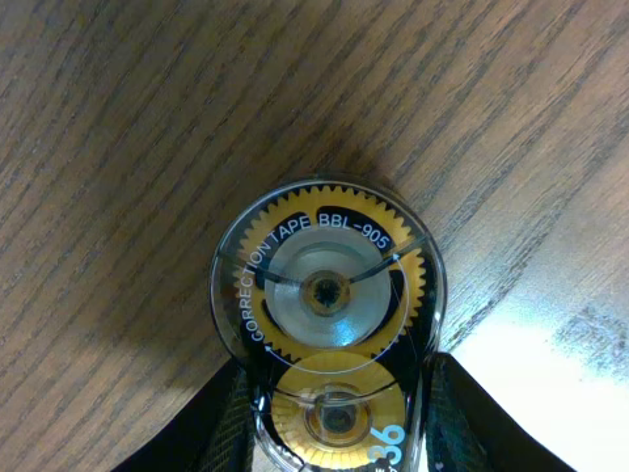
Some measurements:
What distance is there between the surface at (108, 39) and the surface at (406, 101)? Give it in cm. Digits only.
6.4
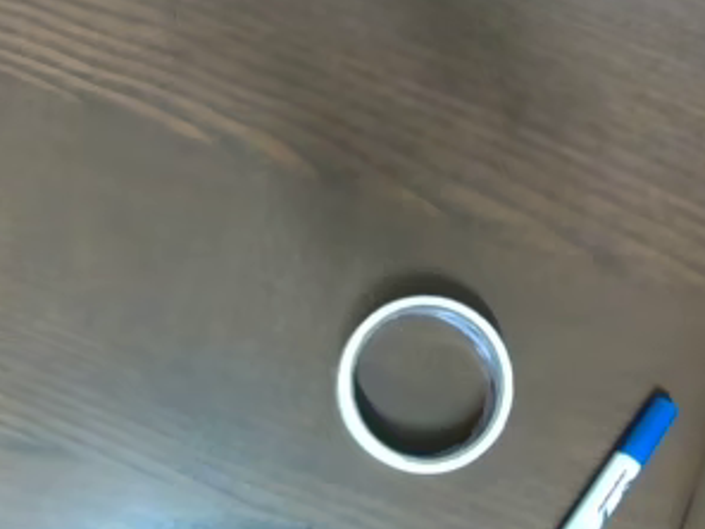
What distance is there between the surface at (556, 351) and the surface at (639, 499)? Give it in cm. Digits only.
9.2
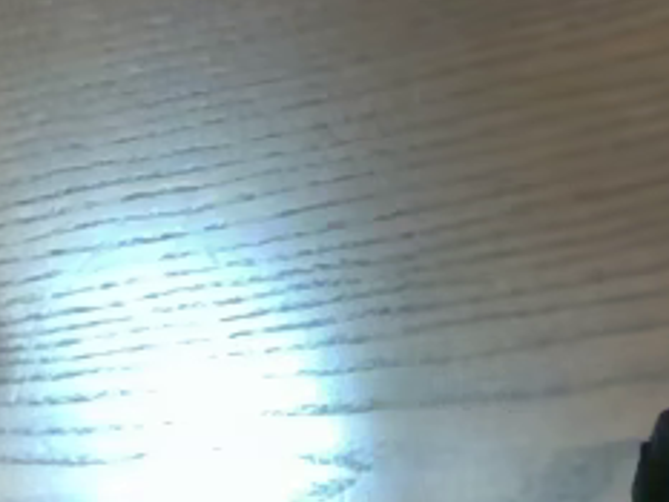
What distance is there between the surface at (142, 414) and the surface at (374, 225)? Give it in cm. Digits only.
8.4
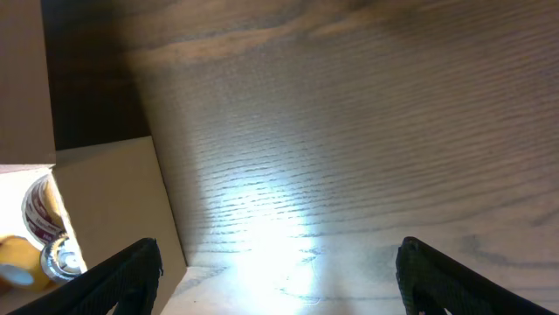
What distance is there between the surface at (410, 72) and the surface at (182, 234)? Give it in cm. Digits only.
23.7
